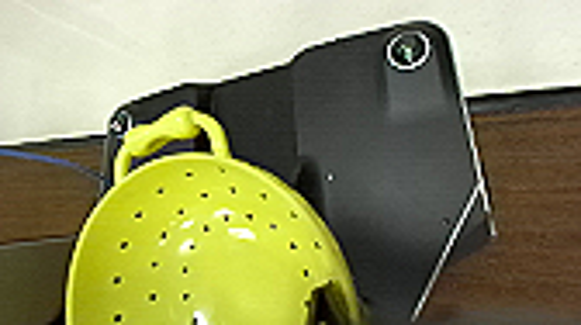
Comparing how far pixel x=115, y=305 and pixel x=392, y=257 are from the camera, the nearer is pixel x=115, y=305.
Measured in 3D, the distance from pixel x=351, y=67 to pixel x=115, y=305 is 16.2 in.
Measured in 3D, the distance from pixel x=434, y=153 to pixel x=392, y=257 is 5.5 in.
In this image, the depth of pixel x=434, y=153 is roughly 15.5 in.
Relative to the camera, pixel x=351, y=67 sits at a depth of 18.0 in.
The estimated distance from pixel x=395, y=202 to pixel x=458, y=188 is 2.9 in.
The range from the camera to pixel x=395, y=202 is 15.7 in.
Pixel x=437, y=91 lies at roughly 15.9 in from the camera.
